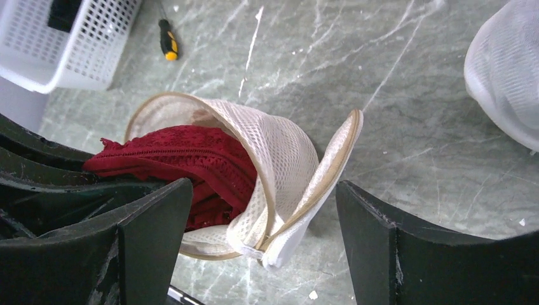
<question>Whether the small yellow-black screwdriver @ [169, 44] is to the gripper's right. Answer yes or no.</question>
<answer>no</answer>
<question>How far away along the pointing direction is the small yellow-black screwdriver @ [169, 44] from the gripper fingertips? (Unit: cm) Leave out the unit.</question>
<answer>34.0</answer>
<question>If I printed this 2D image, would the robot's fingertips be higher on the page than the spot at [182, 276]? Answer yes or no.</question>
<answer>yes</answer>
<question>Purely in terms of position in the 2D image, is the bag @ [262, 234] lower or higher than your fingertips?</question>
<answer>lower</answer>
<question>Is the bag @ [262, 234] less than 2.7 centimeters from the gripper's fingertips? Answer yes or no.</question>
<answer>no</answer>
